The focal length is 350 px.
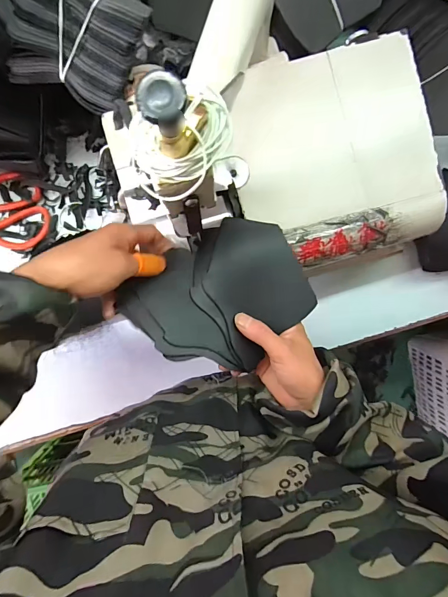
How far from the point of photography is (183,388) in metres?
0.43

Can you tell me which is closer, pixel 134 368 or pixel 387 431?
pixel 387 431

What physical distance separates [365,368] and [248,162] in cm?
115.9

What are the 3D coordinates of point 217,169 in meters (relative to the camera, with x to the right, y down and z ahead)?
(-0.007, -0.139, 0.381)

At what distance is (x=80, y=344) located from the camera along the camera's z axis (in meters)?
0.53

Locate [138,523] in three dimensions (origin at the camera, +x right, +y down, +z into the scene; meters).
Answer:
(-0.060, 0.159, 0.248)

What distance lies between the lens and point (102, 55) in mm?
344

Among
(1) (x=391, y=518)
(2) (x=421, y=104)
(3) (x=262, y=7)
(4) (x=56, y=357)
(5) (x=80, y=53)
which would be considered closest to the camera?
(1) (x=391, y=518)

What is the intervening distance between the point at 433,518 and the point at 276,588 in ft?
0.45

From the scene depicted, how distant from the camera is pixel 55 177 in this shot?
1.697 feet

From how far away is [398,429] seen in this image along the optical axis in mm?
374

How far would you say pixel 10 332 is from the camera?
257mm

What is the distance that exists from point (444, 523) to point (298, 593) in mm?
135

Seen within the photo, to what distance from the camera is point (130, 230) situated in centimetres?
32.7

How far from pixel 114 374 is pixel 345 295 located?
0.37m

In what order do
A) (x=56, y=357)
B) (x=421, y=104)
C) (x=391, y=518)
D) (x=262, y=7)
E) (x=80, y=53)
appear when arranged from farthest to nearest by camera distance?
(x=56, y=357)
(x=421, y=104)
(x=80, y=53)
(x=262, y=7)
(x=391, y=518)

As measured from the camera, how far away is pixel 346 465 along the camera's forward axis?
34.2 centimetres

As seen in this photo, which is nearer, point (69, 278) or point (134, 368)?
point (69, 278)

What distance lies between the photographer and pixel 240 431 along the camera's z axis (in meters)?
0.36

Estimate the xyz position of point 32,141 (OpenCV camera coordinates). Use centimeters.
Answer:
(-25.4, -20.8, 46.6)

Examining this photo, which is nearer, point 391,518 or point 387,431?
point 391,518

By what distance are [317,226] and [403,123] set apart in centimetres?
14.4

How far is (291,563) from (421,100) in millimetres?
441
